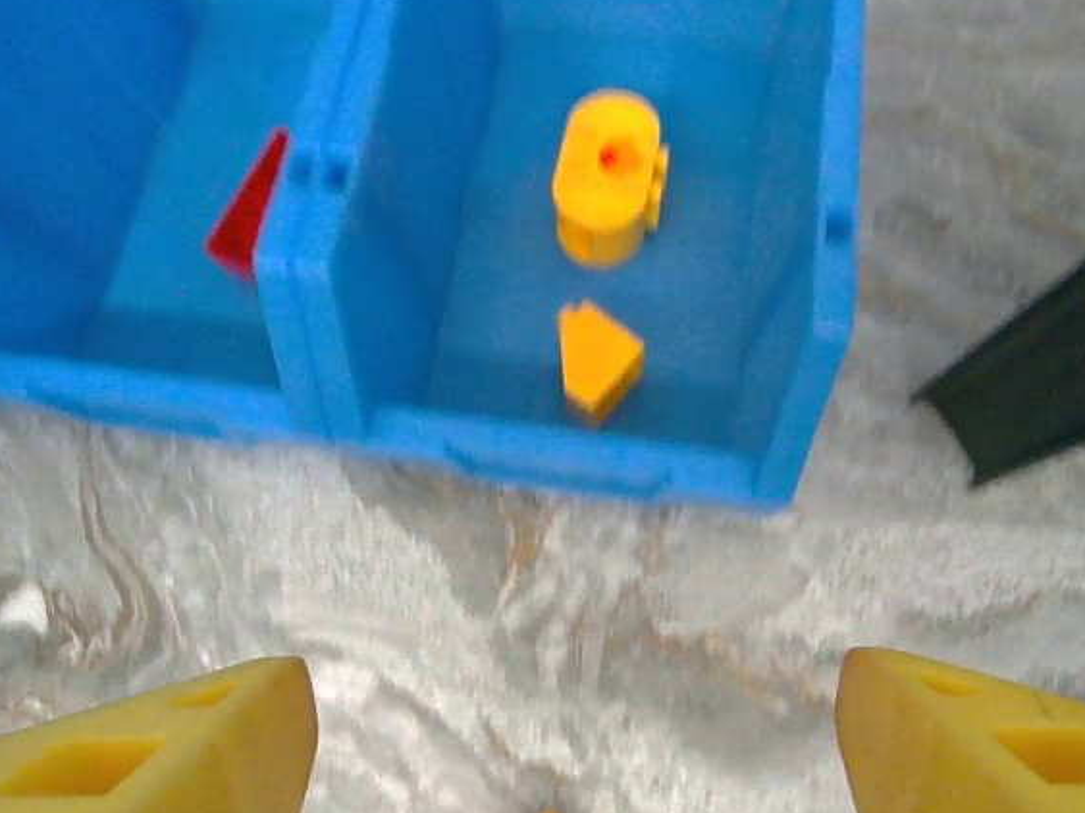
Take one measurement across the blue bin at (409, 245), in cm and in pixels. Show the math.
Real span ≈ 16.0 cm
Edge pixels: (276, 207), (854, 225)
Apparent span = √((854 − 276)² + (225 − 207)²) = 578 px
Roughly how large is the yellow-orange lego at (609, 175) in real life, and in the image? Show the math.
Real span ≈ 7.2 cm
Edge pixels: (594, 265), (625, 91)
Apparent span = √((625 − 594)² + (265 − 91)²) = 177 px
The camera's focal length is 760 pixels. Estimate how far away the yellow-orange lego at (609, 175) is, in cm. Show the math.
Depth = focal length × real span ÷ apparent span = 760 × 7.2 ÷ 177 = 30.9 cm
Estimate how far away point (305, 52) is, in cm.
36.2
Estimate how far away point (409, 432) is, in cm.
24.9
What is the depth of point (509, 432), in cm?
24.8
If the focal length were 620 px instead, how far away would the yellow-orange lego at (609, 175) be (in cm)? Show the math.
Depth = focal length × real span ÷ apparent span = 620 × 7.2 ÷ 177 = 25.2 cm
